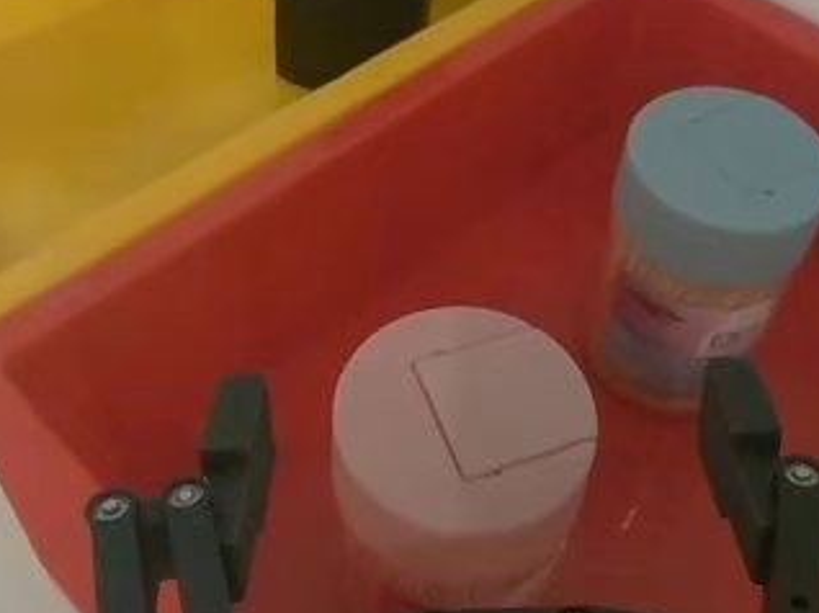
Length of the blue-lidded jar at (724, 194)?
The estimate for the length of the blue-lidded jar at (724, 194) is 0.087m.
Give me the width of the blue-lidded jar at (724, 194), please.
A gripper closing on the blue-lidded jar at (724, 194) needs an opening of about 0.042m.
